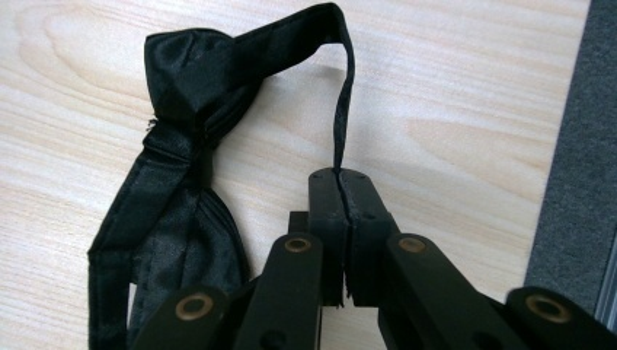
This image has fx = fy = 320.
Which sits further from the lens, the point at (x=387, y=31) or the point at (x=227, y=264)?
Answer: the point at (x=387, y=31)
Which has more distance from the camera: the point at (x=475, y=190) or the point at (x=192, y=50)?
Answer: the point at (x=475, y=190)
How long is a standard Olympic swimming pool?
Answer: An Olympic swimming pool is 50 metres long.
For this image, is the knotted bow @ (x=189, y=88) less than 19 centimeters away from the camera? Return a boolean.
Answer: true
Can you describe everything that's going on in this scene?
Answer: A black gripper reaches in from the bottom of the view and pinches the strap of a shiny black bow tie. The tie lies on a pale surface with a wood-grain pattern. A dark grey area runs along the right side.
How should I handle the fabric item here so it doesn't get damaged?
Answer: Grip it gently, without yanking or creasing it.
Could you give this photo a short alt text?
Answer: Gripper pinching a black bow tie's strap
